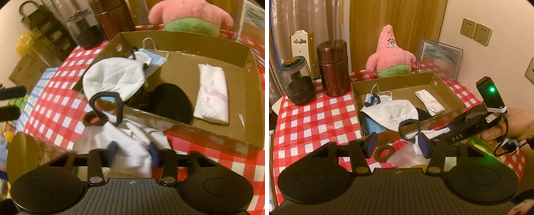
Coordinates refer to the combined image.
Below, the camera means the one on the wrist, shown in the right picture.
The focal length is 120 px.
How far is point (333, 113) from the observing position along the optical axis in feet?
1.210

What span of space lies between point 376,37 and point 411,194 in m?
0.573

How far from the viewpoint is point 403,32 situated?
0.531 m

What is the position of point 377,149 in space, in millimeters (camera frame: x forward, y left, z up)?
(301, 54, -114)

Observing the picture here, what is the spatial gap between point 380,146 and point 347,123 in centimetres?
12.5

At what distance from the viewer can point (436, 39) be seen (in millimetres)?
643

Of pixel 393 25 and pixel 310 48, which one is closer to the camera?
pixel 393 25

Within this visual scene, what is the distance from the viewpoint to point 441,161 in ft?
0.224

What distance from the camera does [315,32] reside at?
0.883 metres

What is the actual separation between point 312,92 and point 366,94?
21.9 cm

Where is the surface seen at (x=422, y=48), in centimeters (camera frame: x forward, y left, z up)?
(53.1, -11.6, 26.8)

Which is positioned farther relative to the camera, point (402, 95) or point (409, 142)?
point (402, 95)

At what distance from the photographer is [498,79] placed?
399 mm

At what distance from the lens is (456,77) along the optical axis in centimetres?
56.6

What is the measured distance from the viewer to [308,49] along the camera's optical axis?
654 mm

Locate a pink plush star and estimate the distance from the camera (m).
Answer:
[390,54], 0.443 m

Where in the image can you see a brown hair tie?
(383, 153)

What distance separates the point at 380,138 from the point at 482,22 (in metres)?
0.627

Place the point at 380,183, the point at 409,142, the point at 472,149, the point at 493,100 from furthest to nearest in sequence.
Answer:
the point at 409,142 → the point at 493,100 → the point at 472,149 → the point at 380,183
